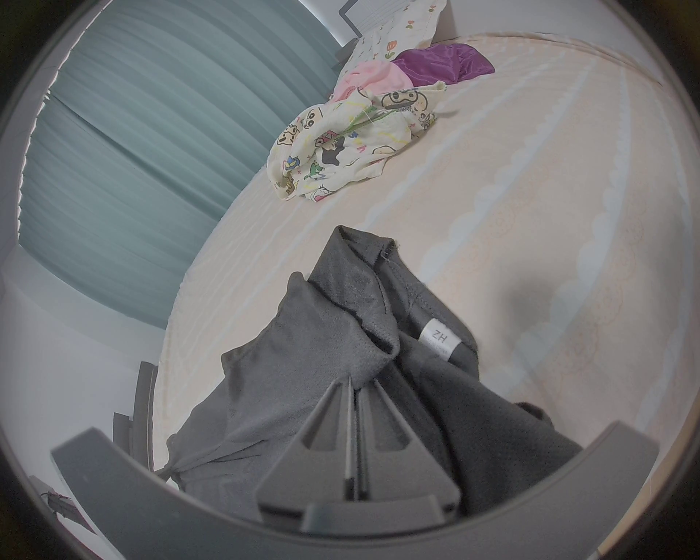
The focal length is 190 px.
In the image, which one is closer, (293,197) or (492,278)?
(492,278)

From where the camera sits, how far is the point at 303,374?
0.12 m

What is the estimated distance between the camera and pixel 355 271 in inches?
5.06

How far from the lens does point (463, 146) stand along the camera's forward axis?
5.44 inches

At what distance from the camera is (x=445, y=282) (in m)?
0.11

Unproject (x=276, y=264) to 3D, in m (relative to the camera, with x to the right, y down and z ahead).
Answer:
(-0.096, -0.022, 0.239)

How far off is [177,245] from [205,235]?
304mm

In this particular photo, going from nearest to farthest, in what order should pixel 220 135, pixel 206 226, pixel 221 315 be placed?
pixel 221 315
pixel 220 135
pixel 206 226

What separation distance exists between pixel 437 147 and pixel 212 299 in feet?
1.64

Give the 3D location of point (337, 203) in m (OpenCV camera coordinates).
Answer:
(-0.014, -0.091, 0.215)

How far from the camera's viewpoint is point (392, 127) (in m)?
0.16

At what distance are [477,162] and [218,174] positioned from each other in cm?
164.9

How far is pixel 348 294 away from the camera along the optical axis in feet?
0.43

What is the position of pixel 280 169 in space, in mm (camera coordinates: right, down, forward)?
(-126, -203, 304)

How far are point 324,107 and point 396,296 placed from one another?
30.8cm

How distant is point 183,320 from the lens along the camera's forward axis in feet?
1.79

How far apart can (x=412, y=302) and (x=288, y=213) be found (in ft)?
0.87

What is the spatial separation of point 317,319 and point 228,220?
89.4 cm

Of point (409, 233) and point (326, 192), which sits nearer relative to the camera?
point (409, 233)

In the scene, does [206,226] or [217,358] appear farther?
[206,226]

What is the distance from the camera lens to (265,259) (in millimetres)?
271

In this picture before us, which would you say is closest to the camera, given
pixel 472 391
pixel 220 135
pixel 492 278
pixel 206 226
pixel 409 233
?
pixel 472 391

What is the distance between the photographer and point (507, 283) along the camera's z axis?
84mm
